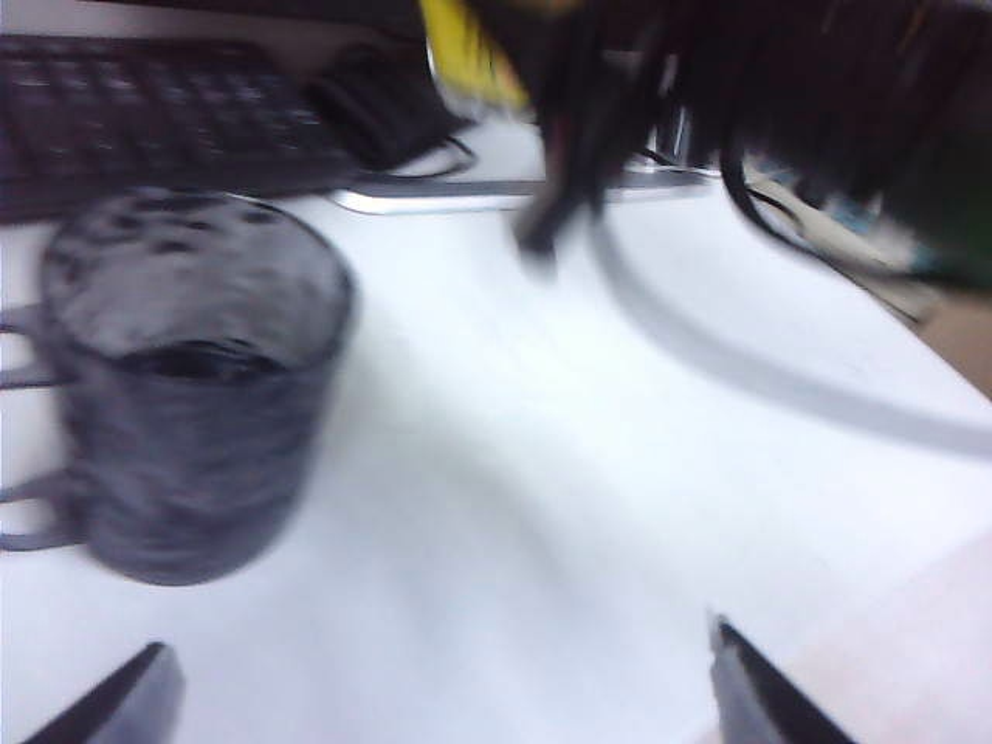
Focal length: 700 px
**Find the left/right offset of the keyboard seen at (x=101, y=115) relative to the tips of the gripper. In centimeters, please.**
18.3 left

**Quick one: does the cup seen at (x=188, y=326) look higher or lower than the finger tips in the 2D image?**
higher

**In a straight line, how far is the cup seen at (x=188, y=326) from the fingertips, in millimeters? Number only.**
131

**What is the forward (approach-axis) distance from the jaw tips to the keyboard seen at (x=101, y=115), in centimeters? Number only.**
27.9

